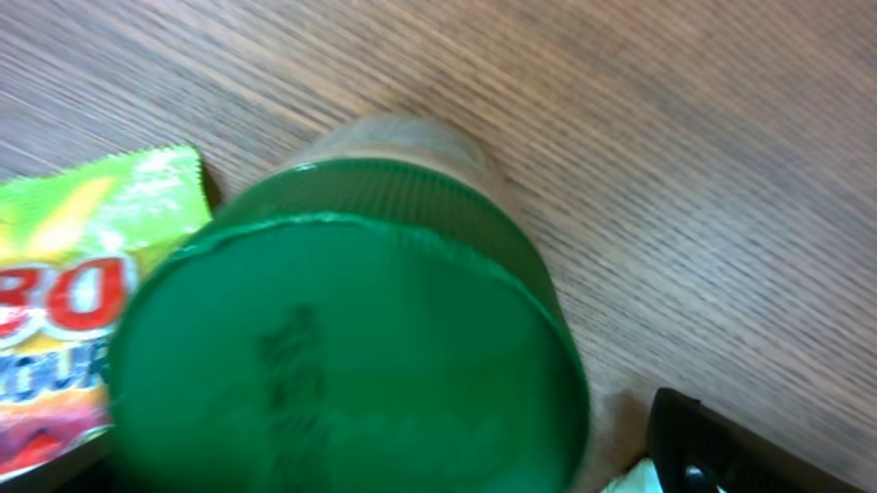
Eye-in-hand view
Suppose scene points in front of the lens get negative z values. Which object's z is the minimum of the two, the packet at (96,221) or the green lid at (346,358)?
(1) the packet (2) the green lid
1

If this photo were mirrored by mistake, on which side of the green lid at (346,358) would the packet at (96,221) appear, left or right?
(1) left (2) right
2

After exchanging the positions of the green lid at (346,358) and the packet at (96,221), would the camera see the packet at (96,221) as the nearer of the two?
(1) no (2) yes
2

Split the photo with one vertical cut so the green lid at (346,358) and the packet at (96,221) land in different parts: is the packet at (96,221) in the left or right part?
(1) right (2) left
2

